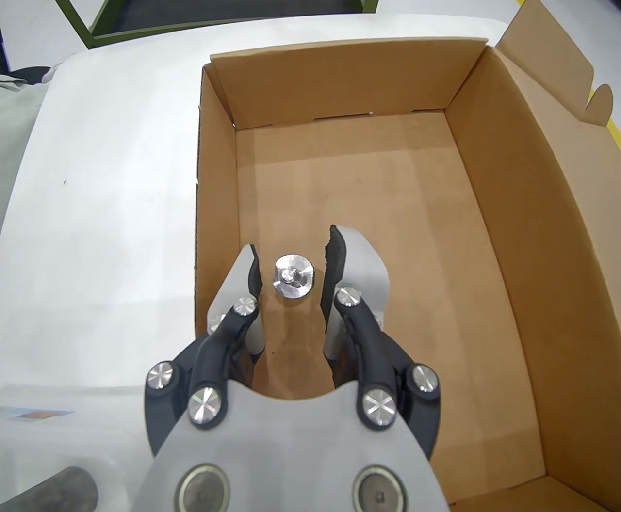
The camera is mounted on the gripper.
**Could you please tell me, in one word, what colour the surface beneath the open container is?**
White

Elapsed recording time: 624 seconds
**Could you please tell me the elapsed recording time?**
624 seconds

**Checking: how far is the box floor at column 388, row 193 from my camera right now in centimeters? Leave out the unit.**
19.5

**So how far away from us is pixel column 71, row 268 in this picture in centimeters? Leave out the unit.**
18.6

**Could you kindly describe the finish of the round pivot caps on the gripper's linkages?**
Shiny metal with a radial sheen

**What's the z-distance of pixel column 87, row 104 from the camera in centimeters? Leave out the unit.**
23.6

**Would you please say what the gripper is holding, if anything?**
The gripper isn't holding anything; its jaws are open on either side of a small, round metal part.

